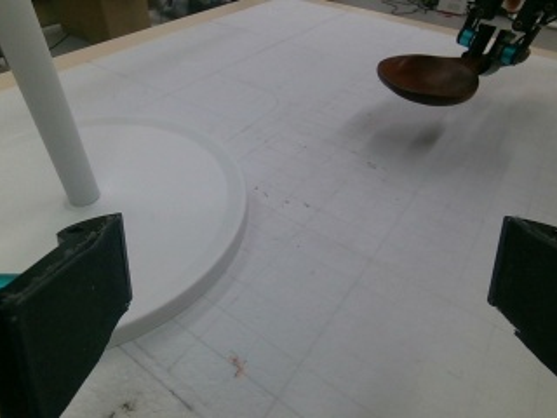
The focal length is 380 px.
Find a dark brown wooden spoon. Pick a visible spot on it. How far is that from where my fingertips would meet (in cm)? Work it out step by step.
Where the fingertips would meet: pixel (306, 230), depth: about 11.2 cm
Dark brown wooden spoon: pixel (434, 80), depth: about 30.8 cm
Forward = object depth - fingertip depth = 30.8 - 11.2 = 19.6 cm
Right of the fingertips: about 12.4 cm
Down from the fingertips: about -11.1 cm
Straight-line distance = sqrt(forward^2 + right^2 + down^2) = sqrt(19.6^2 + 12.4^2 + (-11.1)^2) = 25.7 cm
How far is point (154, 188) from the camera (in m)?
0.250
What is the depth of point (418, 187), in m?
0.281
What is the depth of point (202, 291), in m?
0.198
